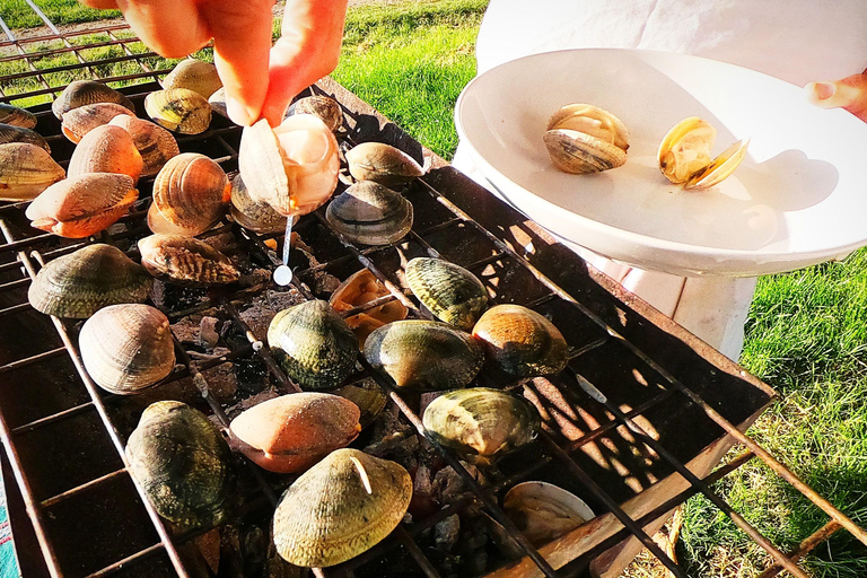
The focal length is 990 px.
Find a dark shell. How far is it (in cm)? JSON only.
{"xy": [182, 465], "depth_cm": 31.5}
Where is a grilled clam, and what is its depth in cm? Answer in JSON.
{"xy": [340, 508], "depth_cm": 30.4}
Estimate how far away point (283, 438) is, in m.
0.327
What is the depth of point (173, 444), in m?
0.318
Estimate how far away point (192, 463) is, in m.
0.317
